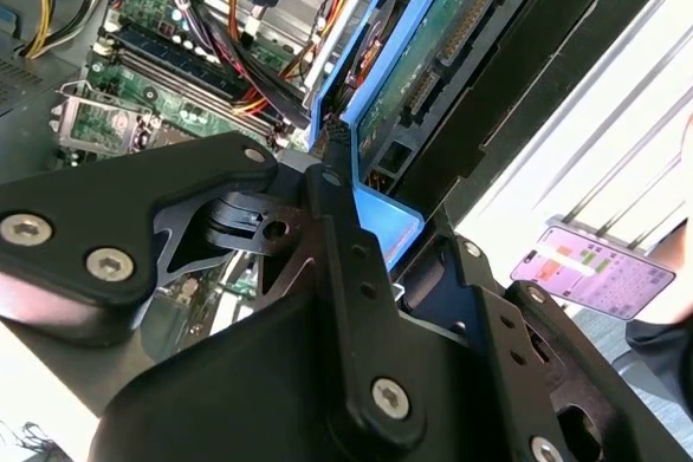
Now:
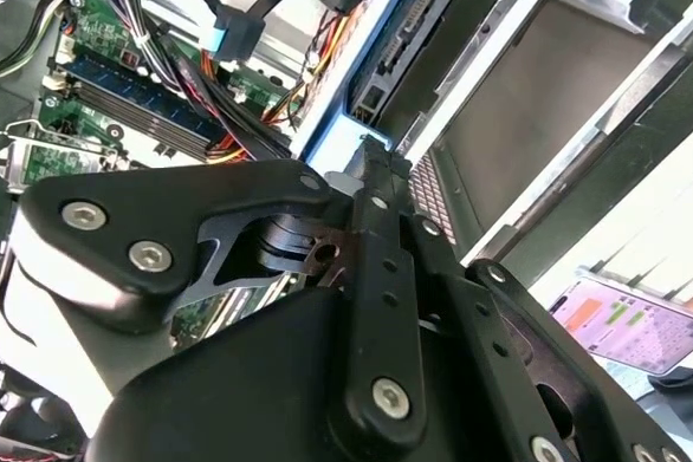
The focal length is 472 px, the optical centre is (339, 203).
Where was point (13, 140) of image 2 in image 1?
[67, 97]
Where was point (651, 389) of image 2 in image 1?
[628, 348]
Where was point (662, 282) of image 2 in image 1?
[626, 233]
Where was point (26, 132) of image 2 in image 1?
[75, 93]
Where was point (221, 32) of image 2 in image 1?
out of view
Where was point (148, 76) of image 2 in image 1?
[181, 43]
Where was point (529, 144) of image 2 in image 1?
hidden
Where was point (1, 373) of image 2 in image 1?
hidden
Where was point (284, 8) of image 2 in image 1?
out of view
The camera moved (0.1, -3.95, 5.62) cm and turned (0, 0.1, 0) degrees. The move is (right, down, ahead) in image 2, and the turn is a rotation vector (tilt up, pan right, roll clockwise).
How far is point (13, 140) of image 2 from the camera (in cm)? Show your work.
Match in image 1: (67, 97)
Lens distortion: small
Corrected for the turn = (67, 97) rotated by (0, -0.1, 0) degrees = (66, 97)
Parallax in x = 66 - 13 = 53 px
Pixels from centre = 66 - 339 = -273 px
Depth = (focal length * move right - pixels from centre * move ahead) / parallax = (472 * 0.1 - (-273) * 5.62) / 53 = (47.2 - (-1534.26)) / 53 = 1581.46 / 53 = 29.8 cm
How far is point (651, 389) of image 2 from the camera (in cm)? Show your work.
Match in image 1: (628, 348)
Lens distortion: small
Corrected for the turn = (628, 348) rotated by (0, -0.1, 0) degrees = (627, 348)
Parallax in y = 348 - 389 = -41 px
Pixels from centre = 348 - 203 = 145 px
Depth = (focal length * move down - pixels from centre * move ahead) / parallax = (472 * (-3.95) - 145 * 5.62) / (-41) = (-1864.4 - 814.9) / (-41) = -2679.3 / (-41) = 65.3 cm
